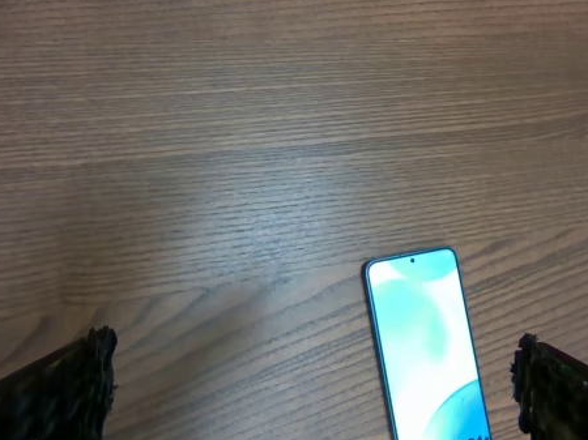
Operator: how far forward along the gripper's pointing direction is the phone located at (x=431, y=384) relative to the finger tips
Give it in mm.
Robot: 149 millimetres
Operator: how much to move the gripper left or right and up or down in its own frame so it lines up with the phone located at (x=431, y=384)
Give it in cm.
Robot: Right: 8.2 centimetres, then down: 17.6 centimetres
